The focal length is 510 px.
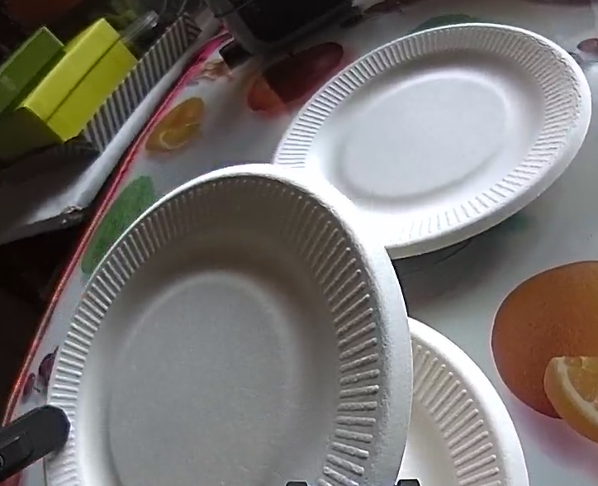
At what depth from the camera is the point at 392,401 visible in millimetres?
117

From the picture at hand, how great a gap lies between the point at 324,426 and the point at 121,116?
1.674 ft

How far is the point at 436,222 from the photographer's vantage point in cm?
20.5

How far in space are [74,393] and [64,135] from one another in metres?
0.43

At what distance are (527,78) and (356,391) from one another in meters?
0.20

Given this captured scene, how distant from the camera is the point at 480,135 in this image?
0.778 feet

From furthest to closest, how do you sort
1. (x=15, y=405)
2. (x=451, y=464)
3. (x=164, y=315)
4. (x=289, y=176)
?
(x=15, y=405)
(x=164, y=315)
(x=289, y=176)
(x=451, y=464)

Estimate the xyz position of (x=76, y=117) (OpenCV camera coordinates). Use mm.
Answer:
(-259, -158, 549)

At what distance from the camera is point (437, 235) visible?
195 mm

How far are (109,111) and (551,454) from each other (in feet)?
1.78

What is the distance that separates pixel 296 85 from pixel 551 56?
0.634ft

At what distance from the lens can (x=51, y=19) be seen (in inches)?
25.78

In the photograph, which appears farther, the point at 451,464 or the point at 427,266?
the point at 427,266

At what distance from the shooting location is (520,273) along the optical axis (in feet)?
0.61

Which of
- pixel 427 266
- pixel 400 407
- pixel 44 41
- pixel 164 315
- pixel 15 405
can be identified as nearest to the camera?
pixel 400 407

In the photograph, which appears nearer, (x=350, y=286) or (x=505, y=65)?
(x=350, y=286)

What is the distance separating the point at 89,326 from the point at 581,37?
1.018ft

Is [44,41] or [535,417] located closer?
[535,417]

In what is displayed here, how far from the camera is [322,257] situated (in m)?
0.15

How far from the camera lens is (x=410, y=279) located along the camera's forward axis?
21.2 centimetres

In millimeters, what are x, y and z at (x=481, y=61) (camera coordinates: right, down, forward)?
(99, -108, 265)

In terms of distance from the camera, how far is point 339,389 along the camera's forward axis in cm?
13.2

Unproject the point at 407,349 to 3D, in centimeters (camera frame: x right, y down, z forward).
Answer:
(2.7, 2.6, 12.3)
